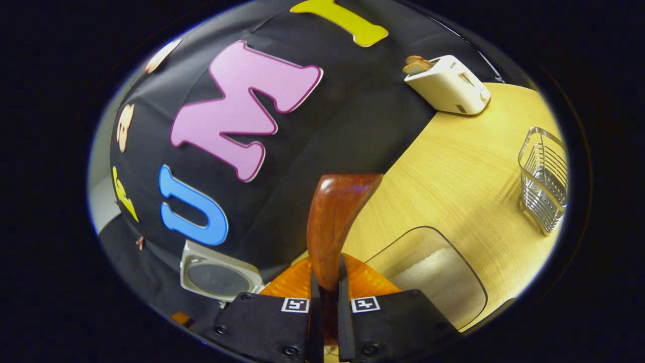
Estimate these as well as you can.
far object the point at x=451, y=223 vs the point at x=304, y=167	point at x=304, y=167
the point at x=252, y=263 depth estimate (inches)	23.0
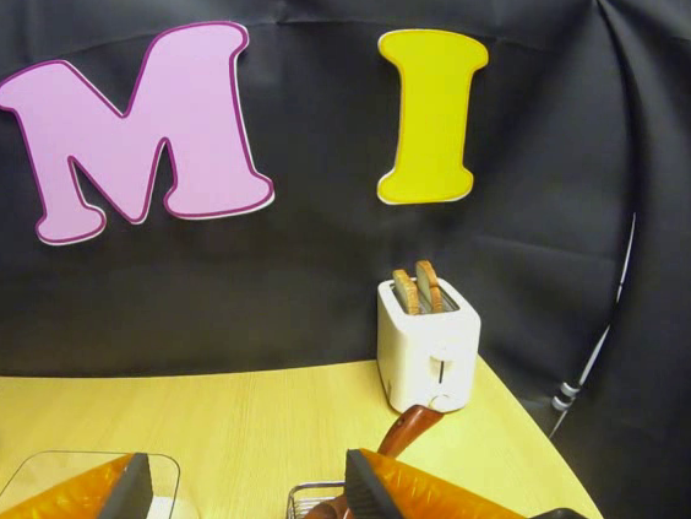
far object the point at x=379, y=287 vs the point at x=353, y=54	point at x=379, y=287
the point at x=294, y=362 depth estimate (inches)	26.8
